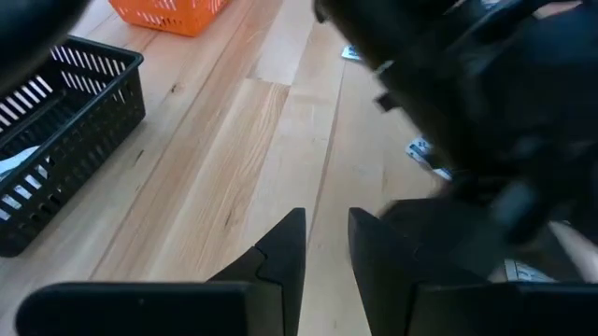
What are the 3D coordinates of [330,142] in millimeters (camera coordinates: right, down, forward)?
(23, -23, 243)

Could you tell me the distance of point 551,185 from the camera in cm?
11.8

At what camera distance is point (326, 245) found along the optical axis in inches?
7.58

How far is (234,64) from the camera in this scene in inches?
11.73

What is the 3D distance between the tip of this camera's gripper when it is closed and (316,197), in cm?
10.3

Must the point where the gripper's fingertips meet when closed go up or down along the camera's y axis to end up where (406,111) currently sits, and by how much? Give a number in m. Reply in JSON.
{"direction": "up", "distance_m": 0.044}

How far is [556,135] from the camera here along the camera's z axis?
10.5 cm

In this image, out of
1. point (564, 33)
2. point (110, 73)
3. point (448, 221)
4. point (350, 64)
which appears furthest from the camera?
point (350, 64)

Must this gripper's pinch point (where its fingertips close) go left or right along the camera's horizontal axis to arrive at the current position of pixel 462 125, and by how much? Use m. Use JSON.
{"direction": "right", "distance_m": 0.053}

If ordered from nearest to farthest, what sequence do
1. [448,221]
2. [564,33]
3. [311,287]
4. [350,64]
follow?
[564,33] → [448,221] → [311,287] → [350,64]

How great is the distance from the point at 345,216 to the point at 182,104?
0.172 metres

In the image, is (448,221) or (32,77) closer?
(448,221)

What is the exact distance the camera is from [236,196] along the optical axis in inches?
8.36

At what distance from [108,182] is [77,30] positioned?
0.226 meters

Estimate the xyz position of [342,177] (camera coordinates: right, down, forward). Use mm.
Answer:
(30, 5, 223)

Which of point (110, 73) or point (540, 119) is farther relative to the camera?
point (110, 73)

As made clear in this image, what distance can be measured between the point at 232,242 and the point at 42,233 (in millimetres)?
123

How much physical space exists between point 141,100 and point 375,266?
22.7 cm

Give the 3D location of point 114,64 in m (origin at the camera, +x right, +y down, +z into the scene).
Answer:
(-0.140, -0.080, 0.226)

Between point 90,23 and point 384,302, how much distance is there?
420 mm

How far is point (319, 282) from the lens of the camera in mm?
180

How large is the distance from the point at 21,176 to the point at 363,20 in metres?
0.190

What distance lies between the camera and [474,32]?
0.338 ft

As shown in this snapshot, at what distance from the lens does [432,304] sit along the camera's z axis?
5.2cm

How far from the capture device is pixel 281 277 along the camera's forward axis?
6.0 centimetres

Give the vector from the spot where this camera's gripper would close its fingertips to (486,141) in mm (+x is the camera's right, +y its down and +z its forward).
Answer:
(63, -31, 10)
